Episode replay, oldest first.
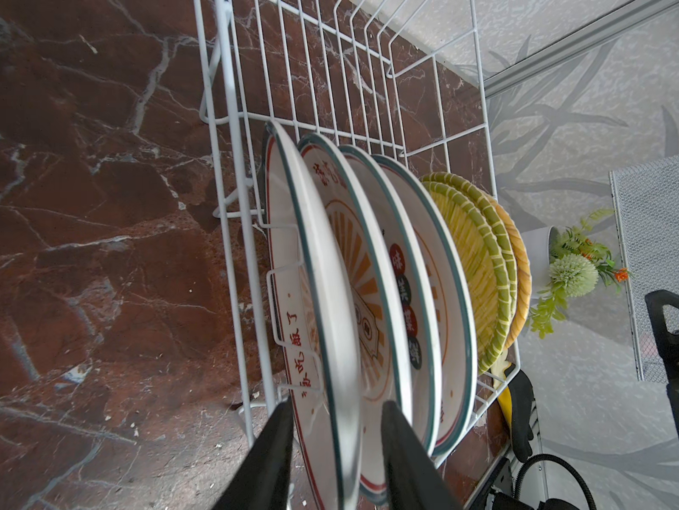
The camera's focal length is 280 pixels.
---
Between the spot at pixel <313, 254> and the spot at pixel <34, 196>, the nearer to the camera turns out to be the spot at pixel <313, 254>.
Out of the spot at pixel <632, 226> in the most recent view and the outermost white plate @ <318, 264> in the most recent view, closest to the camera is the outermost white plate @ <318, 264> in the most recent view.
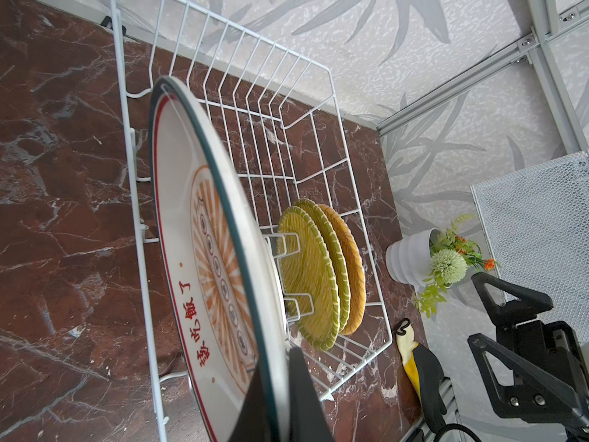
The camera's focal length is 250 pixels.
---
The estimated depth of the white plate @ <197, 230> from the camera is 0.156m.
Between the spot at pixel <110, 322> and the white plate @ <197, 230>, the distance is 0.200m.
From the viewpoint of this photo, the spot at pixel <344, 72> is 0.581m away.
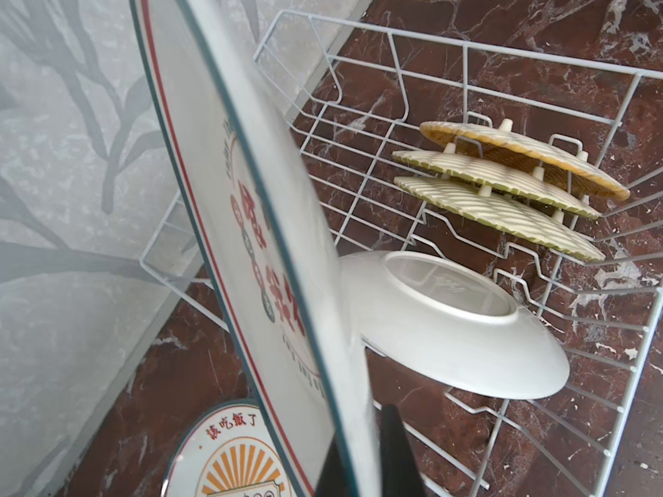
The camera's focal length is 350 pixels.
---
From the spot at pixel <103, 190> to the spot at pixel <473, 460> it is 0.483m.
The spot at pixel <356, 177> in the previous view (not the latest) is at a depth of 0.651m.
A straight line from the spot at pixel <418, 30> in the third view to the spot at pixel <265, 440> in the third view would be 0.535m long.
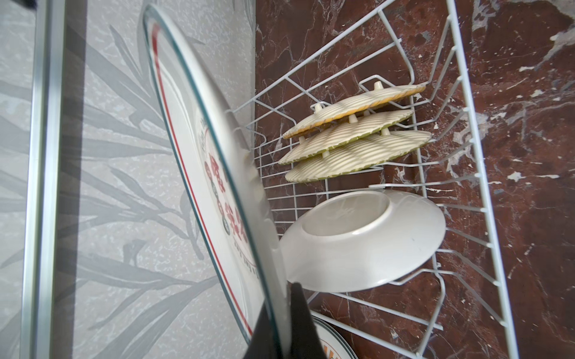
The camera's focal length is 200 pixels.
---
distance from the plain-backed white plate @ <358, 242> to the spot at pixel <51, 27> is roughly 0.539m
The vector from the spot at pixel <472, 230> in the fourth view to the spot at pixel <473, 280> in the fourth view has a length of 0.056m.
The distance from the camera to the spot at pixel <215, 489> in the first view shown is 0.221m.
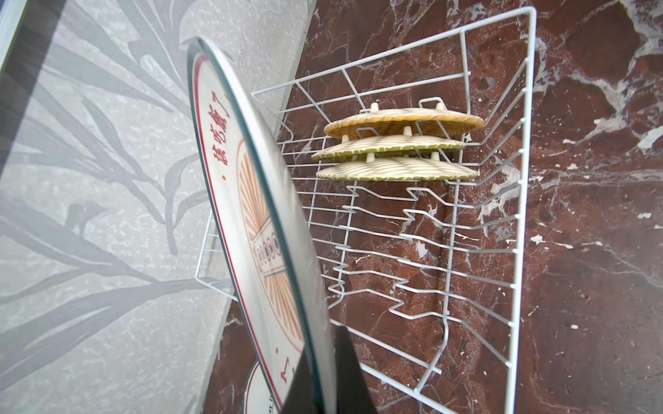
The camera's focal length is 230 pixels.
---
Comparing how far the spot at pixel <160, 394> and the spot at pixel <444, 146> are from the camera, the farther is the spot at pixel <160, 394>.
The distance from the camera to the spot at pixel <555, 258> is 0.248m.
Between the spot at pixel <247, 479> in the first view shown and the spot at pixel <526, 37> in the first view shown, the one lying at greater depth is the spot at pixel <526, 37> in the first view shown.
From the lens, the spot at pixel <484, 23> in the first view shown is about 0.526m away.
